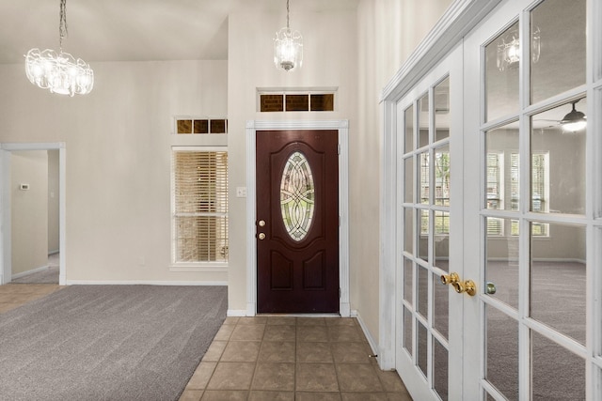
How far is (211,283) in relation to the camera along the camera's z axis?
4629 mm

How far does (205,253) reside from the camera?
15.5 ft

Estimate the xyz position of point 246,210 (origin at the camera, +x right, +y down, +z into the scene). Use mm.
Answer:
(-578, 111, 3428)

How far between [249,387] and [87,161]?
410 centimetres

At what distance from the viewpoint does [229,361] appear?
2486 mm

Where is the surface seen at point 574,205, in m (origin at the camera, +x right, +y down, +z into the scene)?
(0.73, 0.01, 0.86)

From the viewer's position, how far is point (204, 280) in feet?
15.2

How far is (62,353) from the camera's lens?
259 centimetres

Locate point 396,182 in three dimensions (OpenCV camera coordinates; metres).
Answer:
(0.67, -0.13, 2.26)

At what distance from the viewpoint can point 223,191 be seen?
184 inches

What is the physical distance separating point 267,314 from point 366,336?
1098mm

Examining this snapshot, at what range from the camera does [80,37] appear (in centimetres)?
391

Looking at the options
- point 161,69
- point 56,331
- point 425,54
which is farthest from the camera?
point 161,69

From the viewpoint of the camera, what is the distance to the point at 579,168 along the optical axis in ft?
2.72

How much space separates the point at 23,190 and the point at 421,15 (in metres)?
6.10

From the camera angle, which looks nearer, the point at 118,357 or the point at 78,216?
the point at 118,357

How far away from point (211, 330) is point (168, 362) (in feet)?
2.05

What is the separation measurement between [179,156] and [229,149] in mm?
1602

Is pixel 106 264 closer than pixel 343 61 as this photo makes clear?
No

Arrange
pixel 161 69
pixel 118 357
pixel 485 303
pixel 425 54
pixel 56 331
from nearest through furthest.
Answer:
pixel 485 303 < pixel 425 54 < pixel 118 357 < pixel 56 331 < pixel 161 69

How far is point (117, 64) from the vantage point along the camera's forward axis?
181 inches

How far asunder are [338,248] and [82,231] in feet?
12.3

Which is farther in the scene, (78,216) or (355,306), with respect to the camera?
(78,216)
